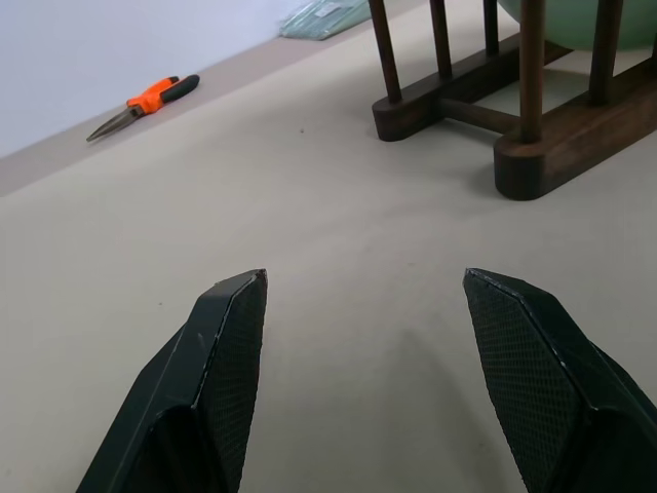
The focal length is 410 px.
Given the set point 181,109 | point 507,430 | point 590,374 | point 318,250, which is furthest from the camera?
point 181,109

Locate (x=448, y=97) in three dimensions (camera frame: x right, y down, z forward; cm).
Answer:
(6.8, -8.7, 23.0)

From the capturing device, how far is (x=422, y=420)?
100 millimetres

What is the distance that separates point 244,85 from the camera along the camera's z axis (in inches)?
16.90

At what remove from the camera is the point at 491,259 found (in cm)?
13.7

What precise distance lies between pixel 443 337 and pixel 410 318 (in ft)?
0.04

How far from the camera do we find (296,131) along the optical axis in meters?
0.28

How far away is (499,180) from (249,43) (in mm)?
539

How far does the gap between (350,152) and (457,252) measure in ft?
0.36

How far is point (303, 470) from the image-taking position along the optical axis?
3.68 inches

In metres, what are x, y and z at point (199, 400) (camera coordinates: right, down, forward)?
(-0.019, 0.022, 0.060)

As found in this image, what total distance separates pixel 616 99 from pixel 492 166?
0.173 ft

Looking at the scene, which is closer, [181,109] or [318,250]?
[318,250]

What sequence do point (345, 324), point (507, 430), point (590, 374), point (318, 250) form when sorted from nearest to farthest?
point (590, 374) → point (507, 430) → point (345, 324) → point (318, 250)

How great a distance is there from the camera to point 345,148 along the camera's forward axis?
0.24 m

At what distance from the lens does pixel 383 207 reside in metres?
0.18

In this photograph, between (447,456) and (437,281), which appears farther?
(437,281)

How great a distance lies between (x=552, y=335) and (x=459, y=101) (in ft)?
0.65

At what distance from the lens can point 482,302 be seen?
0.313 ft

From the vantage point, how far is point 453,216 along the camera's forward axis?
161 millimetres

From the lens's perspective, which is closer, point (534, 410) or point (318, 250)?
point (534, 410)

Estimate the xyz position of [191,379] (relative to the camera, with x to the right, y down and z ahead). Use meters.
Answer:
(-0.021, 0.020, 0.062)

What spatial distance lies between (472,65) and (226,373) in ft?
0.77
